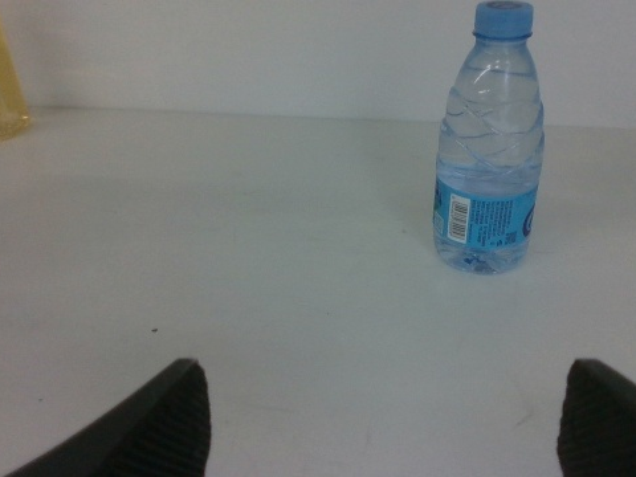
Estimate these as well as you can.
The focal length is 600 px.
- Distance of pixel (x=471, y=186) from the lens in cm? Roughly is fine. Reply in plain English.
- Pixel (x=471, y=186) has a depth from the camera of 35cm.
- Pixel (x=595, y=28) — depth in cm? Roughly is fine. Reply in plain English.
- The z-distance from the camera to pixel (x=595, y=28) is 55cm.
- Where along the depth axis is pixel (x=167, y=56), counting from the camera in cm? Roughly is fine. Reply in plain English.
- Along the camera's viewing axis, pixel (x=167, y=56) is 64cm out.
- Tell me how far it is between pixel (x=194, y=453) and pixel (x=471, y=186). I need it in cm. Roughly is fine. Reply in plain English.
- The distance separating pixel (x=194, y=453) and pixel (x=471, y=186) is roughly 27cm.
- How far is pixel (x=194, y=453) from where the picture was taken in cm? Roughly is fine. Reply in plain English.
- Seen from the camera, pixel (x=194, y=453) lies at a depth of 11cm.
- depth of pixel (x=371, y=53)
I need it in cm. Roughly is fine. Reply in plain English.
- In this image, the depth of pixel (x=371, y=53) is roughly 60cm.
